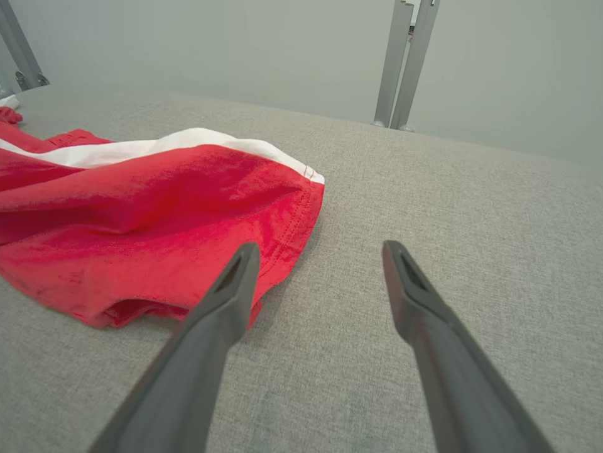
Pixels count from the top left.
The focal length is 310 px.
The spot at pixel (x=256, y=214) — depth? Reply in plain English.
The camera is 0.228m from the spot at pixel (x=256, y=214).
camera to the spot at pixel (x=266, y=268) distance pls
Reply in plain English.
Roughly 0.210m.
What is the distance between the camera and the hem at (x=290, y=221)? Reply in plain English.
Depth: 0.220m.
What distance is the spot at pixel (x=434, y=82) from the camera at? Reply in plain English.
Roughly 0.621m.
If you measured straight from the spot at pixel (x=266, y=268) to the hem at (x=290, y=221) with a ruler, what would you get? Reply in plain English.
Close to 0.037m.
